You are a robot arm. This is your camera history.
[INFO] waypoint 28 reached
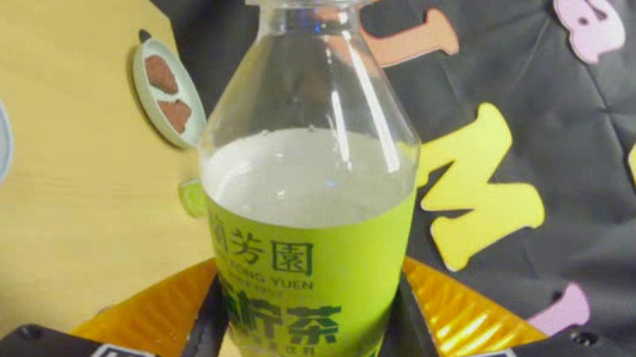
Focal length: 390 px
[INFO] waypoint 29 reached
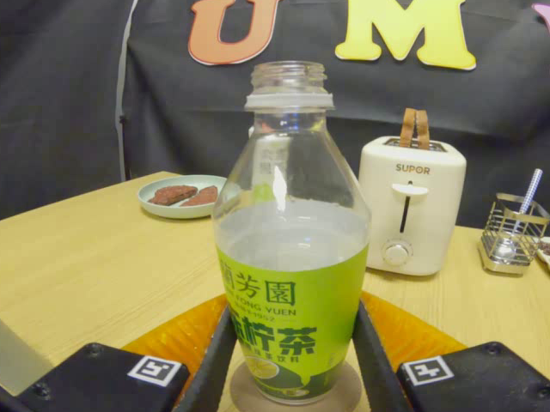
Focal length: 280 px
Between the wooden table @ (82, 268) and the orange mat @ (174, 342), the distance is 292 mm.
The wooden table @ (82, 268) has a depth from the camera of 292 mm.
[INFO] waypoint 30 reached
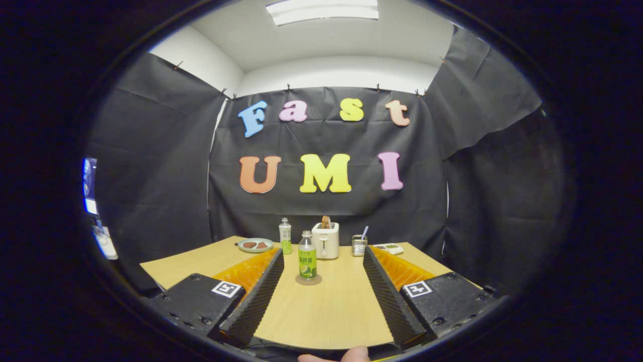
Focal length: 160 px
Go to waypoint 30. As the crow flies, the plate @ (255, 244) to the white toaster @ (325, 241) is 390 mm.
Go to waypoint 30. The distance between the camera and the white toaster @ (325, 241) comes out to 673 mm.
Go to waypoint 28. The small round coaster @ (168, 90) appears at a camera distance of 625 mm.
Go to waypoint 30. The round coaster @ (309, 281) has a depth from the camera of 456 mm.
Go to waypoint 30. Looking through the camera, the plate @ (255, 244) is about 748 mm away.
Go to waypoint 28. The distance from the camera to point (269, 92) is 93 mm.
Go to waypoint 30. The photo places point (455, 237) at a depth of 741 mm.
